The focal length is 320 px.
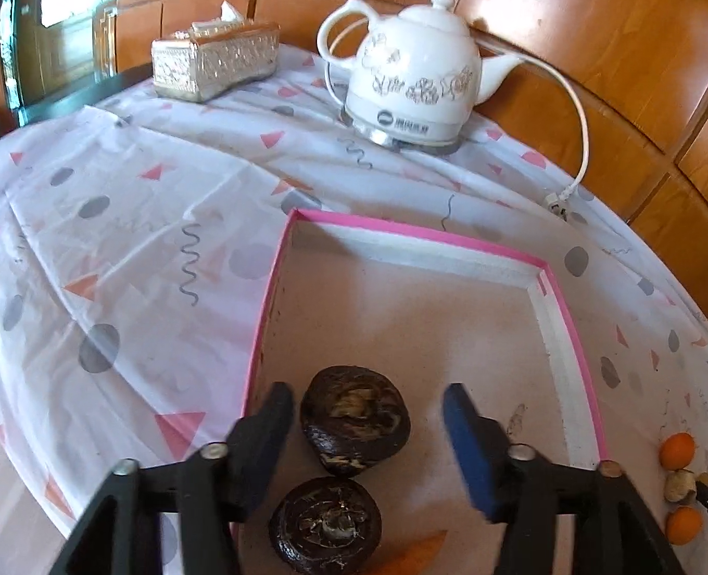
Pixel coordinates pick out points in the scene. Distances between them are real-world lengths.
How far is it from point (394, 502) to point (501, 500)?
79 mm

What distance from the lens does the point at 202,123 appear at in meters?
0.29

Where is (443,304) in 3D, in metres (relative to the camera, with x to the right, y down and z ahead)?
(0.056, 0.010, 0.196)

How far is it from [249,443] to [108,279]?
160 mm

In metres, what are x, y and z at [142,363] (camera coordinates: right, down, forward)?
(-0.109, 0.038, 0.135)

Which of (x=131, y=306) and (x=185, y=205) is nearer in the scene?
(x=131, y=306)

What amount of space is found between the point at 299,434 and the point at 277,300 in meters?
0.07

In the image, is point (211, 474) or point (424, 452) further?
point (424, 452)

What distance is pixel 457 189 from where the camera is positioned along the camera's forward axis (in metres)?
0.27

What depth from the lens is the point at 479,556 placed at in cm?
10.5

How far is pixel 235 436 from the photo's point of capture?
7.9 centimetres

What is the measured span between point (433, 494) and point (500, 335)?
110mm

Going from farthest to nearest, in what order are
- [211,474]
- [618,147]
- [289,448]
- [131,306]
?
1. [618,147]
2. [131,306]
3. [289,448]
4. [211,474]

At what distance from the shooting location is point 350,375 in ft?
0.43

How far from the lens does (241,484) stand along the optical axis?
0.06m

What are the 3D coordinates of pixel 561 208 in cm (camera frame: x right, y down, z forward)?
(23.7, -9.4, 30.4)

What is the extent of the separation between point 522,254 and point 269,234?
0.582ft

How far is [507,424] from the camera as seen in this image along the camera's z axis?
0.501ft

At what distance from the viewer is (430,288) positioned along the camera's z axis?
20.1 centimetres

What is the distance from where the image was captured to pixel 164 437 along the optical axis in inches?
4.59

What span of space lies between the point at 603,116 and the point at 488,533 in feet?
1.58

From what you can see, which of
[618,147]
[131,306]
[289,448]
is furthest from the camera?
[618,147]

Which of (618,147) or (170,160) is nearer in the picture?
(170,160)
